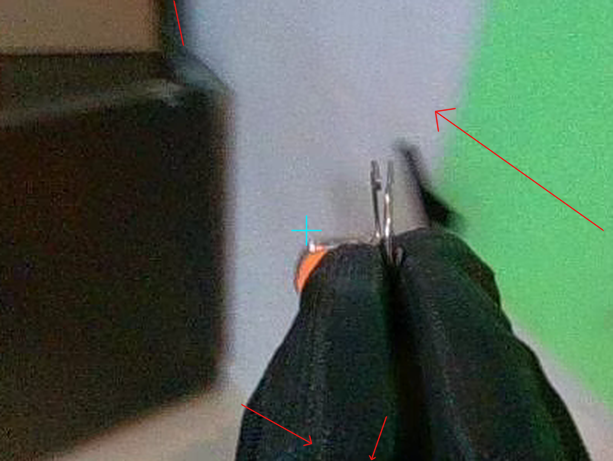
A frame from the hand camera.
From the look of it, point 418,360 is 70 mm from the camera.
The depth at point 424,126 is 401 mm.
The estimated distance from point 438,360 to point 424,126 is 351 mm.
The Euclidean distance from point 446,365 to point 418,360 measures 6 mm.
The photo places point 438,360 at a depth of 66 mm.
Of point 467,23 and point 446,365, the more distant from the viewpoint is point 467,23.
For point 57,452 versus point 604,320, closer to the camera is point 604,320.
